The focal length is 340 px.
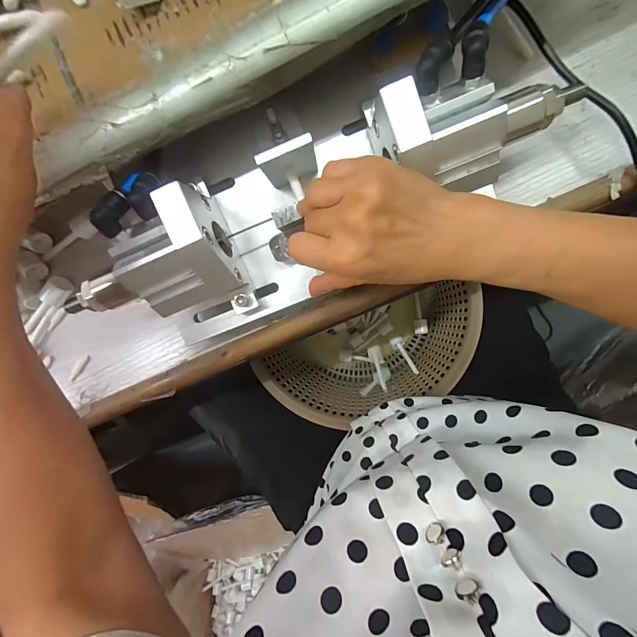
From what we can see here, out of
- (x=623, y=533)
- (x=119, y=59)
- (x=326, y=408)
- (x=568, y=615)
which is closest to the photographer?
(x=568, y=615)

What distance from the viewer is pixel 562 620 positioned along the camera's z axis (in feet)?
0.417

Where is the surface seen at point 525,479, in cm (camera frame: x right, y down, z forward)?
(11.7, 9.1, 18.8)

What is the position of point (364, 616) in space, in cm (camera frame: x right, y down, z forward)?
(2.3, 14.8, 16.7)

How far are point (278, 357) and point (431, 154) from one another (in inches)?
14.85

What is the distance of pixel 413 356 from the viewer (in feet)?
1.770

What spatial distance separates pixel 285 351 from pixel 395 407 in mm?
222

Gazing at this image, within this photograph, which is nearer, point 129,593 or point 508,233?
point 508,233

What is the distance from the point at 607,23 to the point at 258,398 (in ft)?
1.655

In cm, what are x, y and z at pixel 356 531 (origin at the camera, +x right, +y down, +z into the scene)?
(2.3, 12.3, 19.5)

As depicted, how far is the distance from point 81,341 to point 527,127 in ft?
1.375

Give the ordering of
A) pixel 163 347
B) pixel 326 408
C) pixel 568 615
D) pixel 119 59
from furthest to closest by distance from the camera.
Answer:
pixel 326 408 > pixel 163 347 > pixel 119 59 > pixel 568 615

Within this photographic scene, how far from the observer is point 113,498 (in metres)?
0.231

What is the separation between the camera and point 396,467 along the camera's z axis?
0.722 feet

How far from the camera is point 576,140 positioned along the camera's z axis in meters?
0.272

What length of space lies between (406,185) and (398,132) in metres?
0.040

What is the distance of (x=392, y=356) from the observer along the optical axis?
0.554 m

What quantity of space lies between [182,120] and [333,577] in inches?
10.83

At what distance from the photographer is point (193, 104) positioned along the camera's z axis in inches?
7.72

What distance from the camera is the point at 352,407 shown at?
47.8cm

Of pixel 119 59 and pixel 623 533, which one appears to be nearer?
pixel 623 533

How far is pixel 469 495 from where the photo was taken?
17.9 centimetres

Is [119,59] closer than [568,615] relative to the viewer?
No
